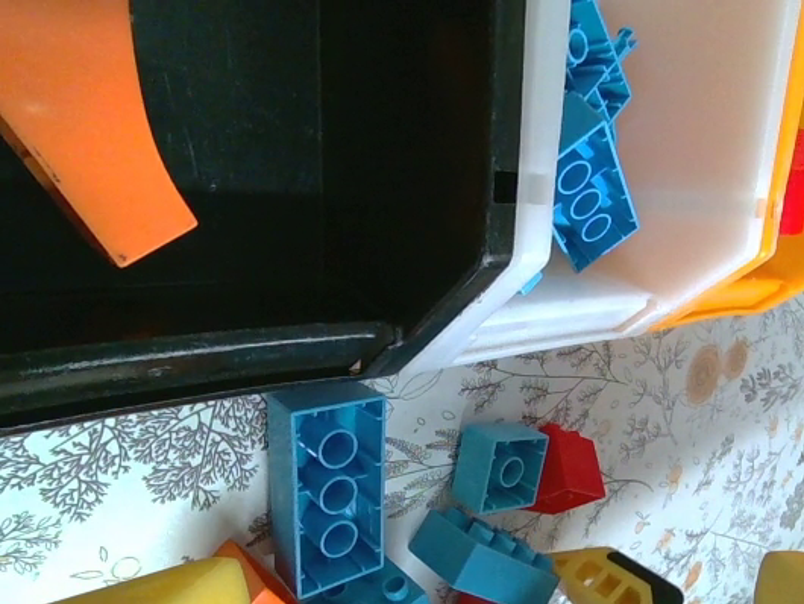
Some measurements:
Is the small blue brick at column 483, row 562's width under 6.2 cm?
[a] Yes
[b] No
a
